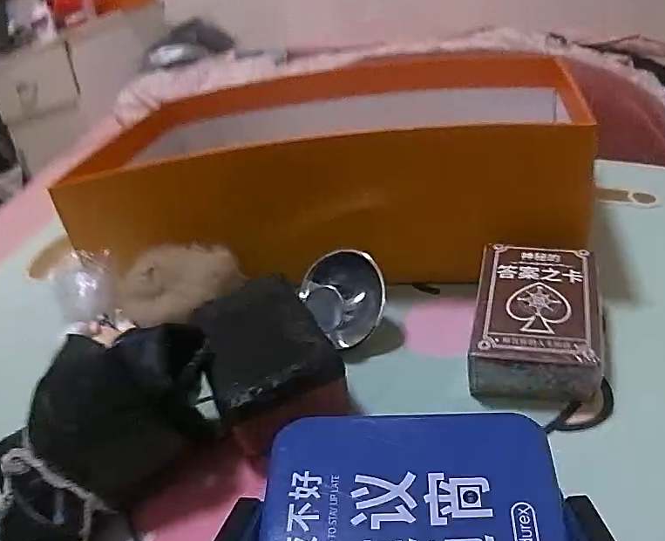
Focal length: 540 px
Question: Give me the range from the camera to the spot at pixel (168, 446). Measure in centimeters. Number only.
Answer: 15.9

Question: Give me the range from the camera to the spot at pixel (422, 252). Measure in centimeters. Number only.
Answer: 22.6

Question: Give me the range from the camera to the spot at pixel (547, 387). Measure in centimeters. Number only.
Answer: 15.6

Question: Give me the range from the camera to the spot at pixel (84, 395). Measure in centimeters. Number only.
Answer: 14.6

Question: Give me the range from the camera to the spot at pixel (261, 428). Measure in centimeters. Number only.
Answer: 15.7

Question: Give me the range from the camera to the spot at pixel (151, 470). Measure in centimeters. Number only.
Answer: 15.9

